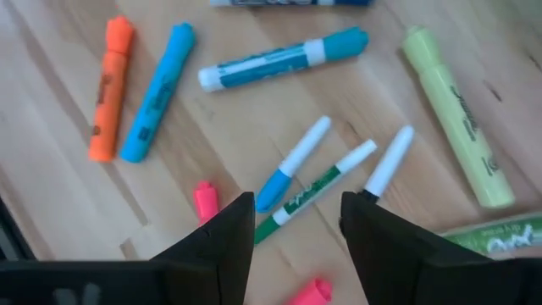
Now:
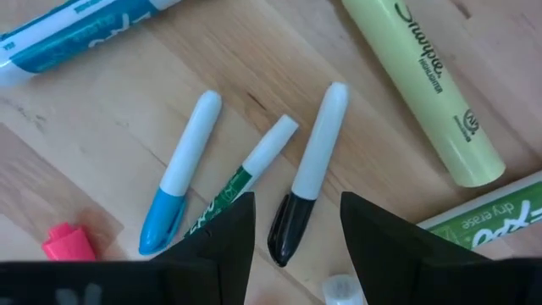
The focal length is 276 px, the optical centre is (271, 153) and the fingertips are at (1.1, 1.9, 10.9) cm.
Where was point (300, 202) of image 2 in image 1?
[368, 196]
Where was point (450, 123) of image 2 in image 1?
[478, 161]
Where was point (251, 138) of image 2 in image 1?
[342, 150]
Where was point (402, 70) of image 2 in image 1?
[451, 124]
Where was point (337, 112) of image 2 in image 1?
[404, 143]
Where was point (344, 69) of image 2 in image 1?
[412, 118]
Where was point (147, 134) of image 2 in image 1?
[277, 136]
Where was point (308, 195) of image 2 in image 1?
[376, 193]
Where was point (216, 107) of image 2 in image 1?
[327, 126]
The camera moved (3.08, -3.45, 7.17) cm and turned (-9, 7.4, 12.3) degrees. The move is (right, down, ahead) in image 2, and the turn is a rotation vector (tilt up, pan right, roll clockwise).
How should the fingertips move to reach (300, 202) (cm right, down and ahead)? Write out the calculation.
Match in image 1: (368, 196)
Lens distortion: small
Without the rotation = (368, 196) rotated by (9, -7.4, -12.3) degrees = (331, 135)
Disparity in y = 135 - 202 = -67 px
Pixels from centre = 135 - 153 = -18 px
Depth = (focal length * move down - pixels from centre * move ahead) / disparity = (276 * (-3.45) - (-18) * 7.17) / (-67) = (-952.2 - (-129.06)) / (-67) = -823.14 / (-67) = 12.3 cm
Right of the camera = (x - centre x) * depth / focal length = (300 - 271) * 12.3 / 276 = 1.3 cm
Down from the camera = (y - centre y) * depth / focal length = (202 - 153) * 12.3 / 276 = 2.2 cm
Offset = (right, down, depth) - fingertips = (1.3, 2.2, 12.3) - (1.1, 1.9, 10.9) = (0.2, 0.3, 1.4) cm
Between the fingers? maybe
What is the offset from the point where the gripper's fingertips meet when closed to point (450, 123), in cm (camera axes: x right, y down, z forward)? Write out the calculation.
Match in image 1: (478, 161)
Lens distortion: small
Without the rotation = (478, 161) rotated by (9, -7.4, -12.3) degrees = (423, 81)
Disparity in y = 81 - 123 = -42 px
Pixels from centre = 81 - 153 = -72 px
Depth = (focal length * move down - pixels from centre * move ahead) / disparity = (276 * (-3.45) - (-72) * 7.17) / (-42) = (-952.2 - (-516.24)) / (-42) = -435.96 / (-42) = 10.4 cm
Right of the camera = (x - centre x) * depth / focal length = (450 - 271) * 10.4 / 276 = 6.7 cm
Down from the camera = (y - centre y) * depth / focal length = (123 - 153) * 10.4 / 276 = -1.1 cm
Offset = (right, down, depth) - fingertips = (6.7, -1.1, 10.4) - (1.1, 1.9, 10.9) = (5.6, -3.0, -0.5) cm
Between the fingers? no
